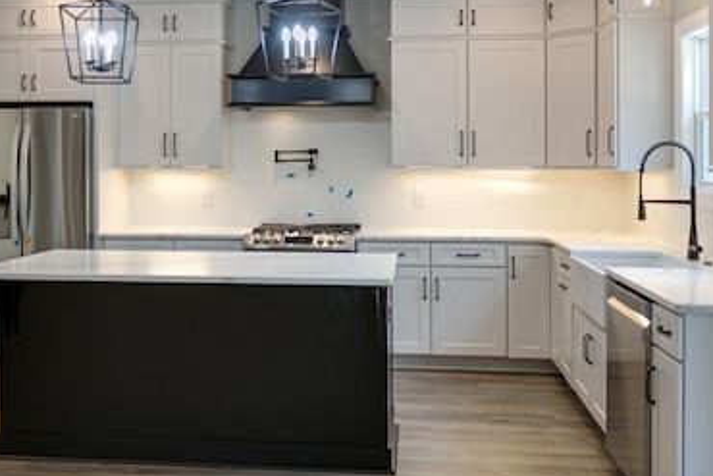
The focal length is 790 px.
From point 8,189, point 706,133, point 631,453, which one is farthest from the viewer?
point 8,189

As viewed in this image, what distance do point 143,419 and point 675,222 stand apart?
3.06 metres

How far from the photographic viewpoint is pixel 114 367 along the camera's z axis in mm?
3538

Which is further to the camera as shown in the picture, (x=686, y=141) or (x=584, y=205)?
(x=584, y=205)

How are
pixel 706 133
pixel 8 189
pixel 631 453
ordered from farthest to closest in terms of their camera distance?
1. pixel 8 189
2. pixel 706 133
3. pixel 631 453

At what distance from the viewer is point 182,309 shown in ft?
11.5

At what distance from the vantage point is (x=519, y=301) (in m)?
4.99

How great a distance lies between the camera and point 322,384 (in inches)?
137

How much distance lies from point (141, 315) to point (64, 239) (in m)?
1.84

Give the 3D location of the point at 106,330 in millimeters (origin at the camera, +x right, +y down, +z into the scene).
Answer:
(-1120, 412, 3523)

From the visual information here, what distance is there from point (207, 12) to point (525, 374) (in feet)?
10.4

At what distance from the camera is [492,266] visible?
16.4 ft

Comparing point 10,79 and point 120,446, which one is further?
point 10,79

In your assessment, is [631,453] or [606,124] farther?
[606,124]

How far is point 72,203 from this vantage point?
5034 mm

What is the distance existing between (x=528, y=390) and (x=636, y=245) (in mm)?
1052

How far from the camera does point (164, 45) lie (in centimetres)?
525

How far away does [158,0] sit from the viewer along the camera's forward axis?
523 cm

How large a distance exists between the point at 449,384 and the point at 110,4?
2.96 metres

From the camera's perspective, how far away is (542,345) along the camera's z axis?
4986mm

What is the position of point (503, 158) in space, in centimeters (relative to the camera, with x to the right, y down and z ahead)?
(96, -52, 517)

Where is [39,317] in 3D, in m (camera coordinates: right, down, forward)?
(-1.44, 0.36, 3.54)

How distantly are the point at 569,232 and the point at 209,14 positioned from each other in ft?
9.38
